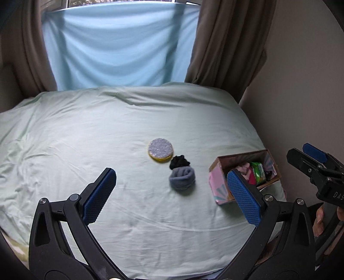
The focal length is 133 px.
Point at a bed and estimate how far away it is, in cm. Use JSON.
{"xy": [86, 140], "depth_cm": 53.1}
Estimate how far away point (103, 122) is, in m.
0.62
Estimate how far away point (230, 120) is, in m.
0.73
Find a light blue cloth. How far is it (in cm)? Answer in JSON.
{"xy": [116, 45], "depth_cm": 70.6}
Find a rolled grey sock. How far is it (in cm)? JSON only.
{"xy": [182, 178], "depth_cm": 44.9}
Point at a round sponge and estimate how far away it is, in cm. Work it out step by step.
Pixel: (161, 149)
Endpoints: (150, 142), (171, 158)
Size in pixels = sqrt((171 - 150)^2 + (158 - 142)^2) = 26 px
Physical size ≈ 11.7 cm
Distance from the camera = focal length * physical size / size in pixels = 133 * 11.7 / 26 = 59.8 cm
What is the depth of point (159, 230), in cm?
35.5
